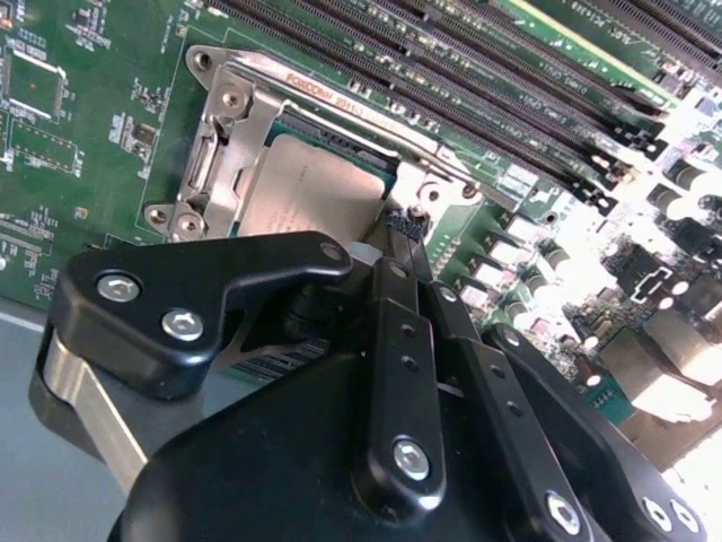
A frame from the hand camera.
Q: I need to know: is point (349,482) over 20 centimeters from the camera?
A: No
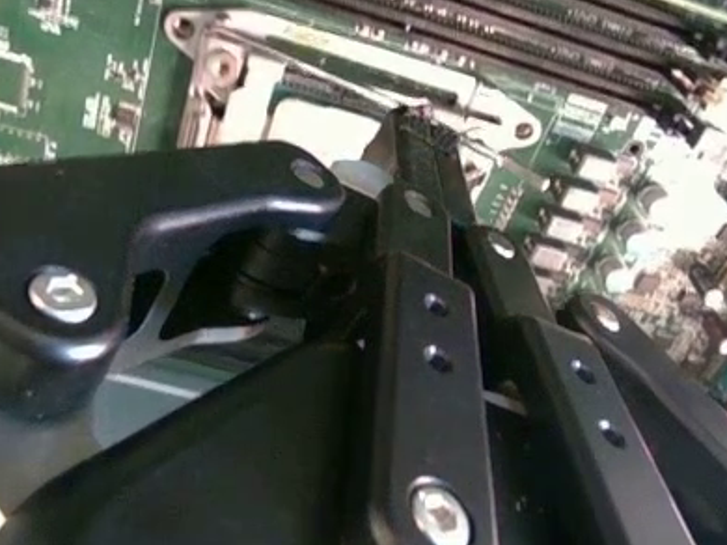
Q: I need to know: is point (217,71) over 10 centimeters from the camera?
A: Yes
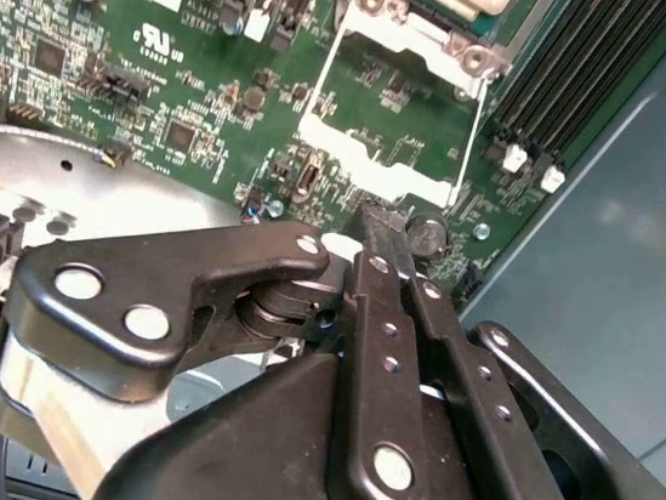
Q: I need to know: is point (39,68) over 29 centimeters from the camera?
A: No
